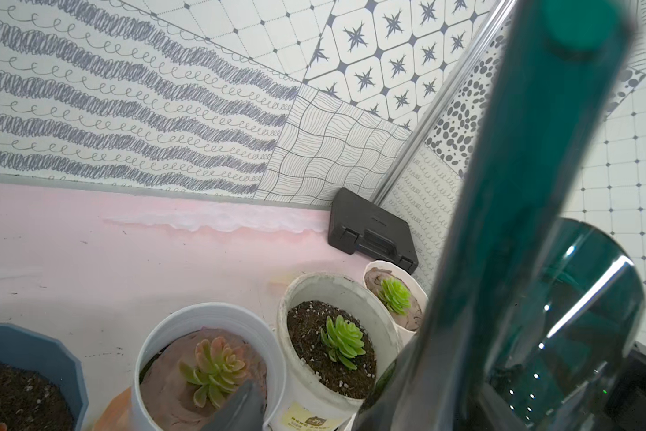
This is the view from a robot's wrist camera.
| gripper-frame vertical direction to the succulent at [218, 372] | down |
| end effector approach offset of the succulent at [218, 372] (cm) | 12.0 |
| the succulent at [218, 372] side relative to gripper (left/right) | left |
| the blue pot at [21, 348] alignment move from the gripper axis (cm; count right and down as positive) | -24.6, 8.4 |
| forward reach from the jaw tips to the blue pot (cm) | 9.1 |
